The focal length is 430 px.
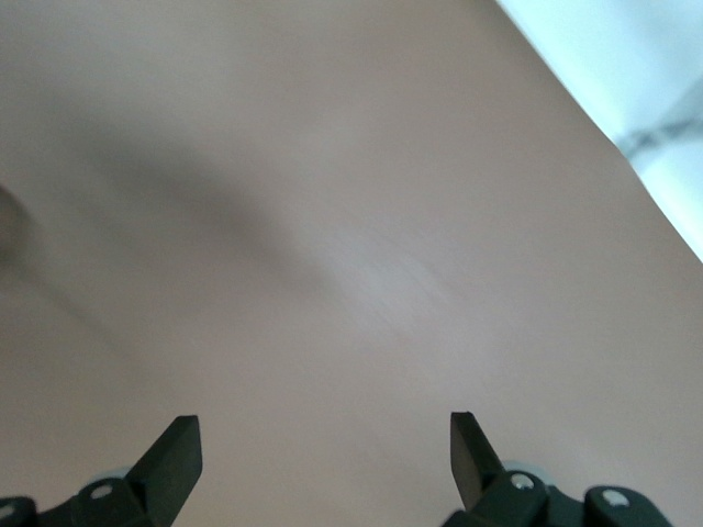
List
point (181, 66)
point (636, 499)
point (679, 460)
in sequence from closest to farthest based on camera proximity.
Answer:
point (636, 499) → point (181, 66) → point (679, 460)

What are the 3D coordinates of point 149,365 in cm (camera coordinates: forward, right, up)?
(37.6, -18.2, -8.9)

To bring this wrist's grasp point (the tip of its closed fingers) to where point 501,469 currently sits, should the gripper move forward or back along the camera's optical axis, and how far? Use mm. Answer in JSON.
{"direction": "back", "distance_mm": 49}

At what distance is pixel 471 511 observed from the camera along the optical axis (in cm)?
8.9

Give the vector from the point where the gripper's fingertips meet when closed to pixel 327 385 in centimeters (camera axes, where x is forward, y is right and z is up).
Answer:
(23.8, -1.4, -5.4)

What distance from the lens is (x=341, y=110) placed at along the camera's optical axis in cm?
37.3

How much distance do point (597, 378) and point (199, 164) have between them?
44.4 cm

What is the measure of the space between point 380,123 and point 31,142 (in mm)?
289

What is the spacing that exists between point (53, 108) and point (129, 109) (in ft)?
0.190

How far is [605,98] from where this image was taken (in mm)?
400

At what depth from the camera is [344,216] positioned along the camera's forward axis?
1.262ft

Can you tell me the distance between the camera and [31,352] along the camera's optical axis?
1.184 feet

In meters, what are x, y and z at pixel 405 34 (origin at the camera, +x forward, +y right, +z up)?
(0.372, 0.046, 0.203)

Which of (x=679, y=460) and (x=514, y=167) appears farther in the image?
(x=679, y=460)

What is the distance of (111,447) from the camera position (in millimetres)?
380

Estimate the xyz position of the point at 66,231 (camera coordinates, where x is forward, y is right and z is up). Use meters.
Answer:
(0.353, -0.241, 0.029)

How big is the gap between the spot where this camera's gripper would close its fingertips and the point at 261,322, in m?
0.234

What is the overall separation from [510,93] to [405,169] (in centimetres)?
12.1

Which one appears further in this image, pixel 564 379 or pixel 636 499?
pixel 564 379

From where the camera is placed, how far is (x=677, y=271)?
1.439ft

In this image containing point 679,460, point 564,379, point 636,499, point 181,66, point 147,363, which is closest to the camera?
point 636,499

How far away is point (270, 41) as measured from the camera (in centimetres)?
35.8

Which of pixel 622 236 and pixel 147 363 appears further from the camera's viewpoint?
pixel 622 236

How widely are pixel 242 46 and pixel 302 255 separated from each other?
0.184 meters

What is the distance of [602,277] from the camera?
42.8cm

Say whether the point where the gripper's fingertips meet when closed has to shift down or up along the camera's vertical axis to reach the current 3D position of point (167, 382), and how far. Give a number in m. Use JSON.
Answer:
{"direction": "down", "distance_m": 0.046}

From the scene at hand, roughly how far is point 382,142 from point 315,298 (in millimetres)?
153
